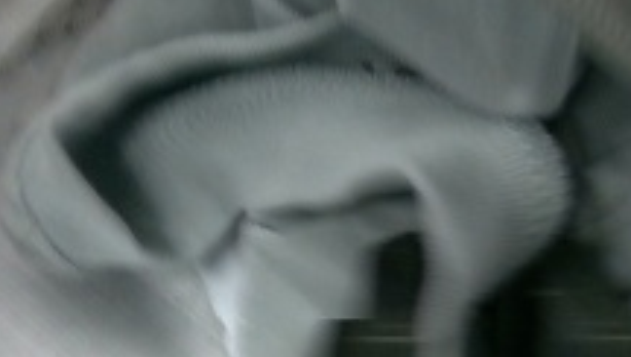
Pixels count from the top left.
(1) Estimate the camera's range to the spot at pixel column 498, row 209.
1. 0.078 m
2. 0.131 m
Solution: 1. 0.078 m
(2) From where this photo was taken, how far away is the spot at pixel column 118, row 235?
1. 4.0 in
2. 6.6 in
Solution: 1. 4.0 in
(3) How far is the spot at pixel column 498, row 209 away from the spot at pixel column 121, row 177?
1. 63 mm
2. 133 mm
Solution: 1. 63 mm
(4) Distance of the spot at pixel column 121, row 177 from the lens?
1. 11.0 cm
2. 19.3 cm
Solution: 1. 11.0 cm
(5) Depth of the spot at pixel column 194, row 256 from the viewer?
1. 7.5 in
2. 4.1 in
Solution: 2. 4.1 in
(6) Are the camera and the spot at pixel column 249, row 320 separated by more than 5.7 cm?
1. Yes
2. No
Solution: 1. Yes
